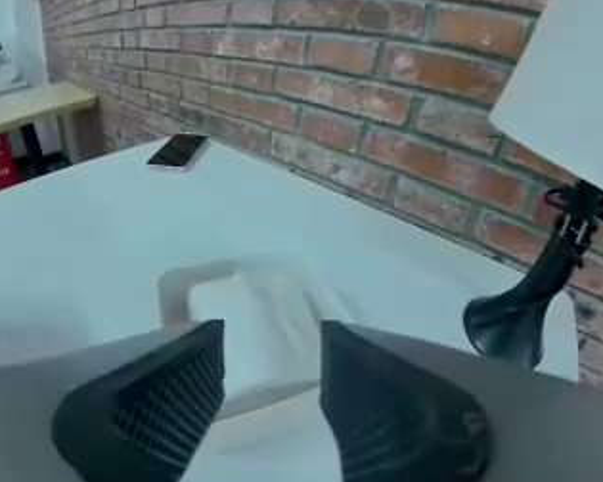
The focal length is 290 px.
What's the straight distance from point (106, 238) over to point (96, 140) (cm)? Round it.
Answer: Approximately 125 centimetres.
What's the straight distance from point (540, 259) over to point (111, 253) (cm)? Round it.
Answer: Approximately 45 centimetres.
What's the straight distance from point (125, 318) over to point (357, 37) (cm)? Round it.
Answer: Approximately 44 centimetres.
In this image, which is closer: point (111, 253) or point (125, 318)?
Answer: Point (125, 318).
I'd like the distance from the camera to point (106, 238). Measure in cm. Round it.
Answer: Approximately 33 centimetres.
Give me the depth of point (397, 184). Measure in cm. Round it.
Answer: Approximately 42 centimetres.
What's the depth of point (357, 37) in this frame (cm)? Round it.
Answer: Approximately 34 centimetres.
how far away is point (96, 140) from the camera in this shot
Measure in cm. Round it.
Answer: Approximately 118 centimetres.
